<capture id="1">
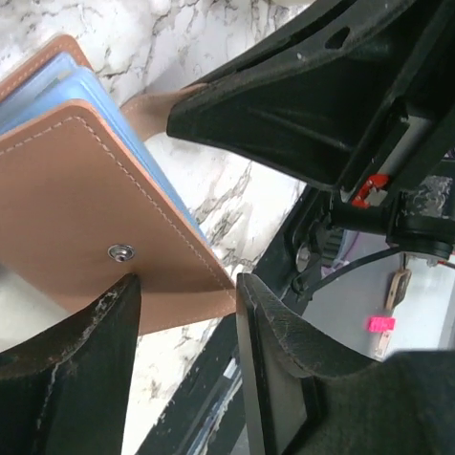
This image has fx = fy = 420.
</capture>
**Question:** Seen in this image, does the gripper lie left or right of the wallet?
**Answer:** right

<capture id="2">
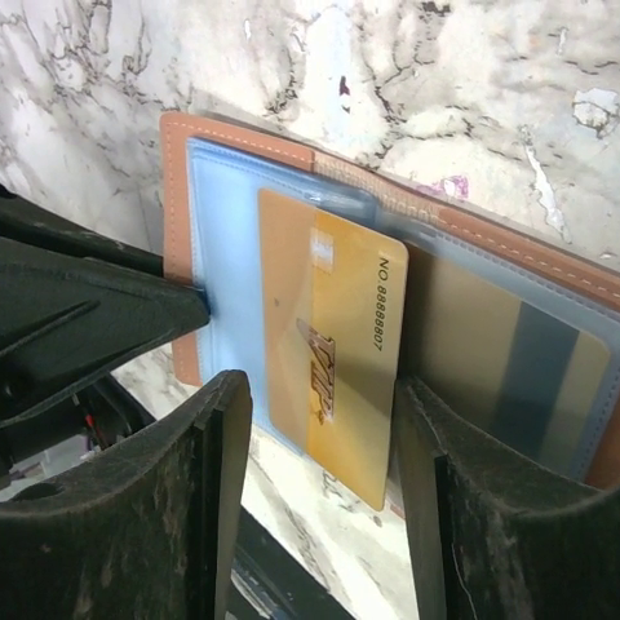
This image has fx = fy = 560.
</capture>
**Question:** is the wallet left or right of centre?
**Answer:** right

